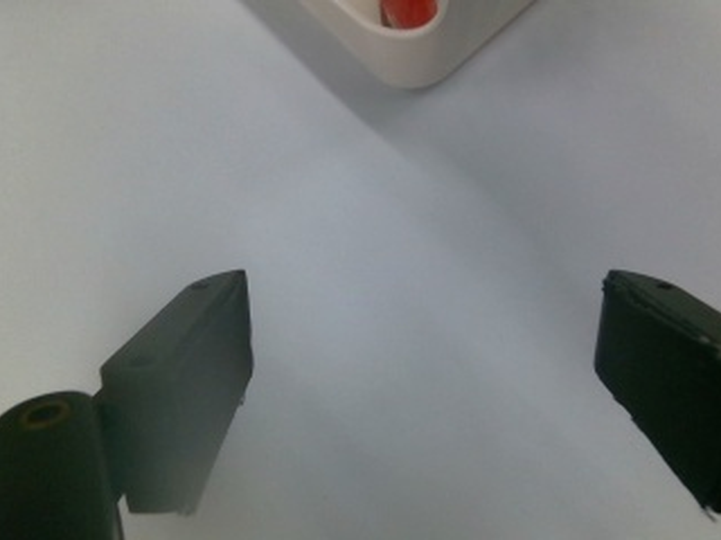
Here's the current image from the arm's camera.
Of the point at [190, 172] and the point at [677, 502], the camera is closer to the point at [677, 502].
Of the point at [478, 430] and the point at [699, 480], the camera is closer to the point at [699, 480].
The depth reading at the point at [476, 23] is nineteen centimetres.
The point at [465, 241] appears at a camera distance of twenty centimetres.
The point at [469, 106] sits twenty-one centimetres from the camera.
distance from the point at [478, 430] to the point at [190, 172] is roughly seventeen centimetres
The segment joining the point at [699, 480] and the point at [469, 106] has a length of seventeen centimetres.
